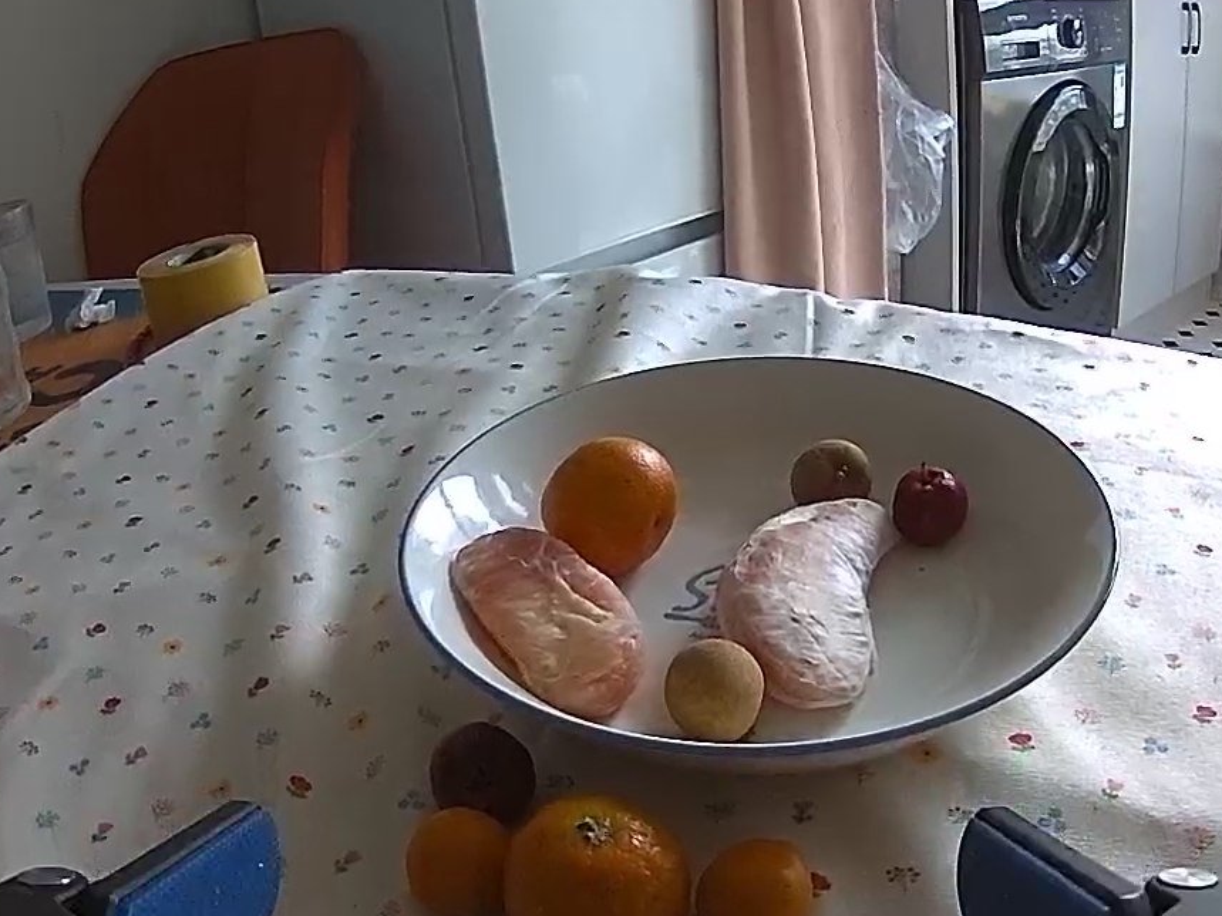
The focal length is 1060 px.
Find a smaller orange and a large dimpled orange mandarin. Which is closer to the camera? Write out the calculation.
Smaller orange: at (751, 899), depth ≈ 21.3 cm
Large dimpled orange mandarin: at (609, 501), depth ≈ 31.9 cm
Comparison: 21.3 < 31.9
Answer: smaller orange
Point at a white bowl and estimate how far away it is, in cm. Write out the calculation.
Pixel: (973, 616)
Endpoints: (401, 563), (1114, 563)
Size in the image = 1114 − 401 = 713 px
Actual size ≈ 19.8 cm
Depth = focal length × actual size ÷ size in the image = 1060 × 19.8 ÷ 713 = 29.4 cm
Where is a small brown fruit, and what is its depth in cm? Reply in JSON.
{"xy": [831, 470], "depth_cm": 33.9}
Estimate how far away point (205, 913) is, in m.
0.105
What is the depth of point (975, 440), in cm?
34.2
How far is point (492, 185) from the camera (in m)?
1.077
